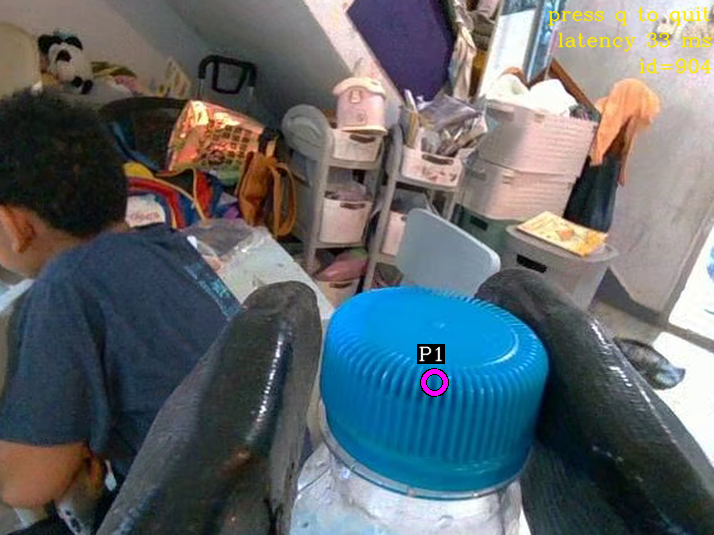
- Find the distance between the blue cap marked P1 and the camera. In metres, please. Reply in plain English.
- About 0.066 metres.
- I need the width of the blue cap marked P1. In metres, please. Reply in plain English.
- Just about 0.030 metres.
